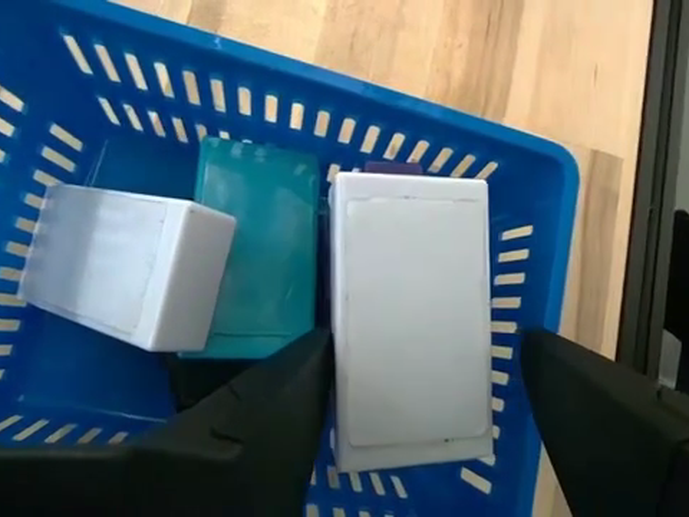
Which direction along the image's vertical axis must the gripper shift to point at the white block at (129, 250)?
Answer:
Up in the wrist-cam view.
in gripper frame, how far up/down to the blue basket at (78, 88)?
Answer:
It's 5.7 cm up.
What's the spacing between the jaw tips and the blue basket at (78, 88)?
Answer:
My estimate: 12.0 cm.
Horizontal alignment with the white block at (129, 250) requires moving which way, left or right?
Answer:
Left, no doubt.
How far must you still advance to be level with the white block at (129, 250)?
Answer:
0.5 cm from the fingertips.
